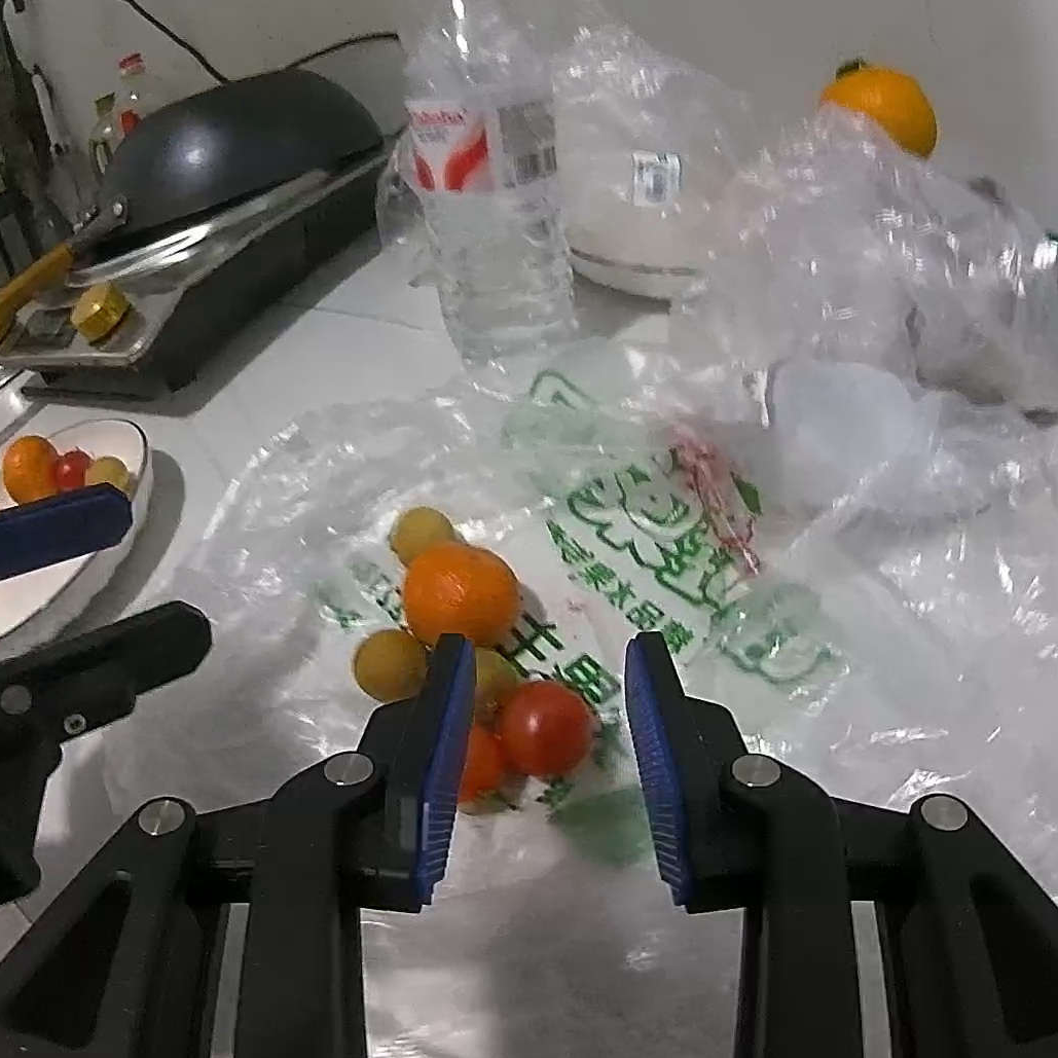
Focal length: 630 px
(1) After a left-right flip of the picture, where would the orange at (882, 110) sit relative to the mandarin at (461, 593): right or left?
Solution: left
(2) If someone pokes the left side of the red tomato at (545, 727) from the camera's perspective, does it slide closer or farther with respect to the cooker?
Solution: farther
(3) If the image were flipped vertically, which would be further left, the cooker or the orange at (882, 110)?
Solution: the cooker
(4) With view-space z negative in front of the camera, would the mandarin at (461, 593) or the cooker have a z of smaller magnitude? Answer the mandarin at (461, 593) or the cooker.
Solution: the mandarin
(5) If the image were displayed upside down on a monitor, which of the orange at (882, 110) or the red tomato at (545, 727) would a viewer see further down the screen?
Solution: the orange
